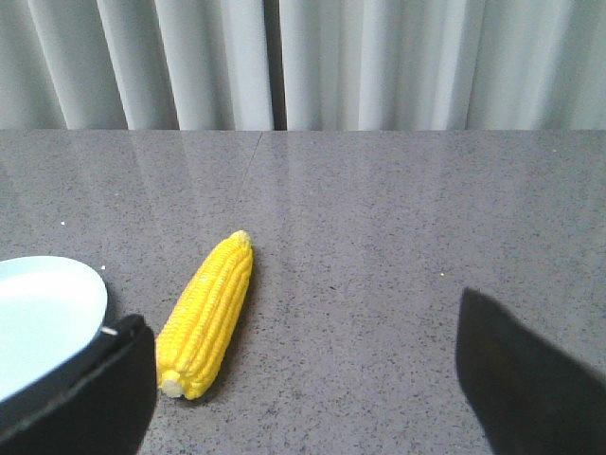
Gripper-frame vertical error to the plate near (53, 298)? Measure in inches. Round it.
down by 6 inches
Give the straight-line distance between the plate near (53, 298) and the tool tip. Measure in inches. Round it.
16 inches
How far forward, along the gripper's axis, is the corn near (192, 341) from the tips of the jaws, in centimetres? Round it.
18 centimetres
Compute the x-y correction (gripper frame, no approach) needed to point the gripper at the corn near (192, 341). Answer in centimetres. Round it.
left by 8 centimetres, down by 13 centimetres
